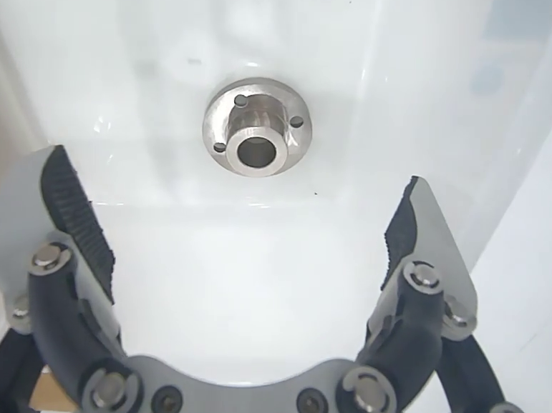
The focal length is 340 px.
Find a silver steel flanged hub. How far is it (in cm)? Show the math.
Location: (255, 122)
Edges: (202, 127), (311, 127)
Size in the image = 311 − 202 = 109 px
True size ≈ 5.5 cm
Depth = focal length × true size / size in the image = 340 × 5.5 / 109 = 17.2 cm
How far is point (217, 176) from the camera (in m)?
0.20
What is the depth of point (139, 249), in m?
0.24
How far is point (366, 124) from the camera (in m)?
0.18
